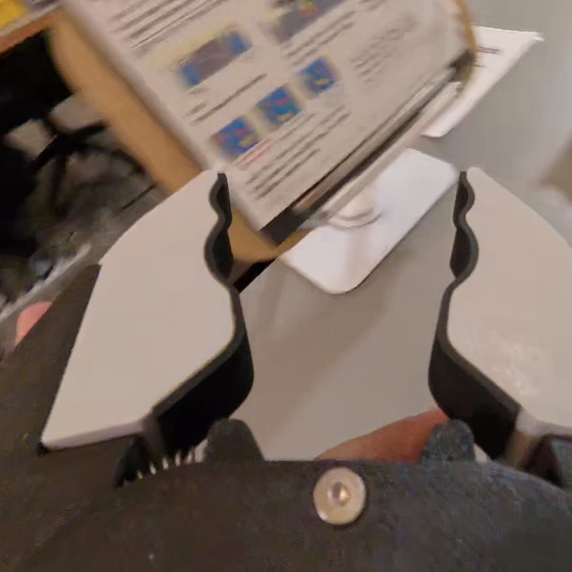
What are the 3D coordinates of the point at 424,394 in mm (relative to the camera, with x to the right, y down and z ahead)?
(125, 91, 389)

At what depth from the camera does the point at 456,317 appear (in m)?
0.08

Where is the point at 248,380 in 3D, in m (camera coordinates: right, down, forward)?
(-0.006, 0.016, 0.084)

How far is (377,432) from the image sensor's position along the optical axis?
38.3cm

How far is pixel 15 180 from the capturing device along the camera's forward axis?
203.1 centimetres

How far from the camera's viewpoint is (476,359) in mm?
70

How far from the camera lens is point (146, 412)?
2.78 inches

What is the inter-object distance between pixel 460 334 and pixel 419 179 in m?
0.48

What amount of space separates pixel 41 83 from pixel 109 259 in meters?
1.98

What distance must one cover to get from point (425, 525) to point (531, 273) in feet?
0.17

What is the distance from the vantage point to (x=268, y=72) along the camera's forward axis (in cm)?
30.8

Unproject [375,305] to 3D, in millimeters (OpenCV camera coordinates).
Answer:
(96, 17, 451)

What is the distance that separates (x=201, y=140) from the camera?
1.004ft

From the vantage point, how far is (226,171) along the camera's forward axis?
31.7 cm

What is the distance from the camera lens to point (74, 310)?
87 millimetres
